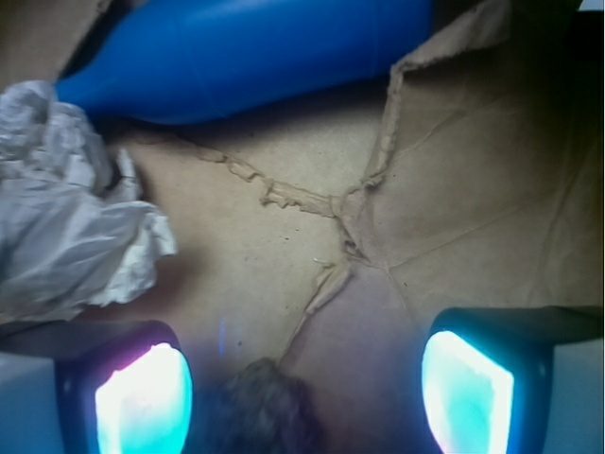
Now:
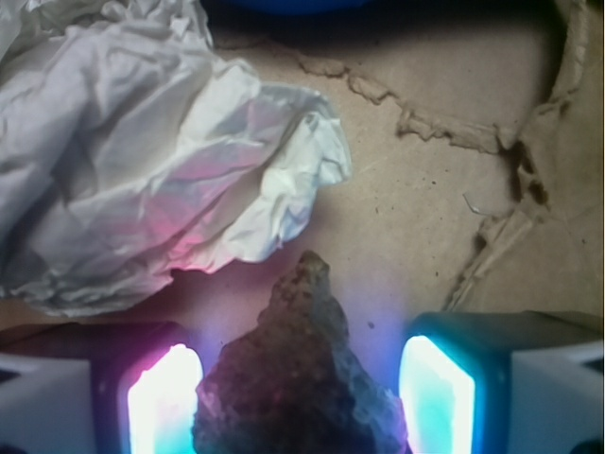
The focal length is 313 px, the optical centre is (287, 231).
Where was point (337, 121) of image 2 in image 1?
[165, 217]
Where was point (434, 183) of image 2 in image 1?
[287, 239]
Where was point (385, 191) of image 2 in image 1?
[248, 247]
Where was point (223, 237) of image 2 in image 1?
[105, 292]
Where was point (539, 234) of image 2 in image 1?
[365, 281]
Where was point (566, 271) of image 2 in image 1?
[390, 312]
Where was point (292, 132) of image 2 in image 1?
[140, 225]
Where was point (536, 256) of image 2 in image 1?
[362, 299]
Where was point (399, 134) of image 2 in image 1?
[263, 204]
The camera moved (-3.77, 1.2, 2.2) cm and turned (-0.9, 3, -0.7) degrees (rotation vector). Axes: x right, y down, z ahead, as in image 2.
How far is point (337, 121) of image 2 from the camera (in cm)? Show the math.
In image 1: (165, 217)
Lens distortion: small
Without the rotation = (165, 217) rotated by (0.9, -3, 0.7) degrees = (146, 210)
Parallax in x = 146 − 337 = -191 px
Pixels from centre = 146 − 287 = -141 px
Depth = (focal length × move right − pixels from centre × move ahead) ÷ parallax = (313 × (-3.77) − (-141) × 2.2) ÷ (-191) = (-1180.01 − (-310.2)) ÷ (-191) = -869.81 ÷ (-191) = 4.6 cm
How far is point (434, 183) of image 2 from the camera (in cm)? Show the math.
In image 1: (287, 239)
Lens distortion: small
Without the rotation = (287, 239) rotated by (0.9, -3, 0.7) degrees = (271, 234)
Parallax in x = 271 − 434 = -163 px
Pixels from centre = 271 − 287 = -16 px
Depth = (focal length × move right − pixels from centre × move ahead) ÷ parallax = (313 × (-3.77) − (-16) × 2.2) ÷ (-163) = (-1180.01 − (-35.2)) ÷ (-163) = -1144.81 ÷ (-163) = 7.0 cm
